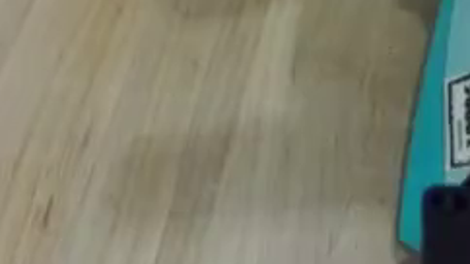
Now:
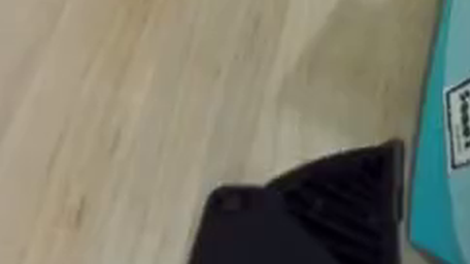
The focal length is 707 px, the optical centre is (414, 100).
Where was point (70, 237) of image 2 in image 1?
[38, 238]
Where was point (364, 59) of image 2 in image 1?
[351, 49]
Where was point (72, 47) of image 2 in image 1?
[44, 39]
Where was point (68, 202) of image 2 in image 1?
[37, 201]
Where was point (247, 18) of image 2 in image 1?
[229, 8]
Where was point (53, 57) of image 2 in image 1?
[23, 49]
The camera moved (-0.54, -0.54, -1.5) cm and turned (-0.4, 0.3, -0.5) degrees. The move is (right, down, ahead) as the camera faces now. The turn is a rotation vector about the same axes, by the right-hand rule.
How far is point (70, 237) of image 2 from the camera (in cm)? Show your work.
Match in image 1: (38, 238)
Lens distortion: small
With the camera's turn undone = (38, 238) rotated by (0.4, -0.3, 0.5) degrees = (33, 230)
Shift in x = 33 - 70 = -37 px
Pixels from centre = 33 - 414 = -381 px
Depth = (focal length * move right - pixels from centre * move ahead) / shift = (707 * (-0.54) - (-381) * (-1.5)) / (-37) = (-381.78 - 571.5) / (-37) = -953.28 / (-37) = 25.8 cm
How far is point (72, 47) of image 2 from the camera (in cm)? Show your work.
Match in image 1: (44, 39)
Lens distortion: small
With the camera's turn undone = (44, 39) rotated by (0.4, -0.3, 0.5) degrees = (40, 31)
Shift in x = 40 - 72 = -32 px
Pixels from centre = 40 - 414 = -374 px
Depth = (focal length * move right - pixels from centre * move ahead) / shift = (707 * (-0.54) - (-374) * (-1.5)) / (-32) = (-381.78 - 561) / (-32) = -942.78 / (-32) = 29.5 cm
